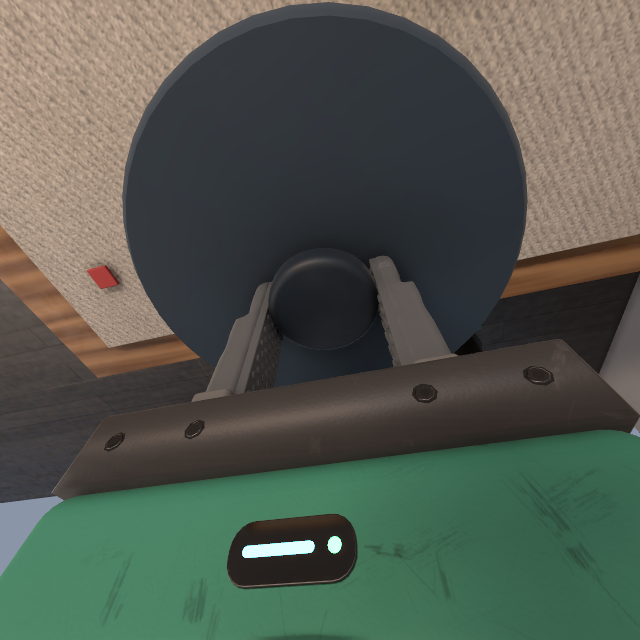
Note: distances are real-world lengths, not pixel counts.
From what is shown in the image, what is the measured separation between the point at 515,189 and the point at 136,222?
16.6cm

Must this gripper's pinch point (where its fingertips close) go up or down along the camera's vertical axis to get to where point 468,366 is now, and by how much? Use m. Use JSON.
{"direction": "down", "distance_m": 0.027}

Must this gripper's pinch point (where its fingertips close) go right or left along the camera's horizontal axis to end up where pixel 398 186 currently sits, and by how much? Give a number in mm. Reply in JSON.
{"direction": "right", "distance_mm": 30}

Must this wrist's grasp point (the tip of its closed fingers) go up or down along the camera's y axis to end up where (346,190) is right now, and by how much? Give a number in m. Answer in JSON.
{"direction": "up", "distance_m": 0.038}

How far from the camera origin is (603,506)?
3.7 centimetres

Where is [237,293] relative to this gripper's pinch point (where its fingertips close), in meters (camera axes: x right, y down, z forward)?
(-0.046, 0.003, 0.003)

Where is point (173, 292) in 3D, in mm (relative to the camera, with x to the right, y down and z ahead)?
(-77, -14, 155)

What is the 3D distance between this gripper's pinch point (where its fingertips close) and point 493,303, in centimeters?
9.0

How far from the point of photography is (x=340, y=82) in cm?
10.4

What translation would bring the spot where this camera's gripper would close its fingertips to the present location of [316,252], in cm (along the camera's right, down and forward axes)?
(-0.4, -0.9, -3.6)

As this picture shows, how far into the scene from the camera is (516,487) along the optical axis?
4.1cm

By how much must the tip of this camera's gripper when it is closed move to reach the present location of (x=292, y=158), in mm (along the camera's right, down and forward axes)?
(-14, -47, -34)

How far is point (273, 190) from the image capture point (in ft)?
0.409

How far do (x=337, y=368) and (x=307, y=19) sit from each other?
6.22 inches

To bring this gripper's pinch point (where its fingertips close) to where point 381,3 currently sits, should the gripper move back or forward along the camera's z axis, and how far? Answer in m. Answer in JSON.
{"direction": "forward", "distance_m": 0.153}

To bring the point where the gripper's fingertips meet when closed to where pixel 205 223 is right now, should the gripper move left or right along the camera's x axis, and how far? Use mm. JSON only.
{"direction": "left", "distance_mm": 55}

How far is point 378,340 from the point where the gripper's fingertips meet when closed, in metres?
0.048

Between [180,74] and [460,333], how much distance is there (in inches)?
6.83

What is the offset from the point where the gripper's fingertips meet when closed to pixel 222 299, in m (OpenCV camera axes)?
(-0.055, 0.006, 0.005)

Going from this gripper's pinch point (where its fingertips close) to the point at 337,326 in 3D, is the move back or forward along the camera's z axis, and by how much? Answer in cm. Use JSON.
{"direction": "back", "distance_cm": 2.2}
